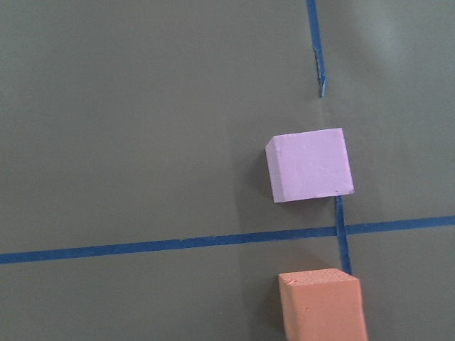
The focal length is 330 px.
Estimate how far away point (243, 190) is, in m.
0.350
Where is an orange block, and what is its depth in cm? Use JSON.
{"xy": [321, 300], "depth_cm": 28.0}
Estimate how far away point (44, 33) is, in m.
0.365
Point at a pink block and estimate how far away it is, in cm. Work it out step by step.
Position in the image: (308, 163)
Edges: (269, 170), (348, 160)
Apparent span = sqrt((348 - 269)^2 + (170 - 160)^2) = 80 px
Physical span ≈ 7.5 cm
Distance = focal length * physical span / apparent span = 330 * 7.5 / 80 = 30.9 cm
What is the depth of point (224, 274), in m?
0.339
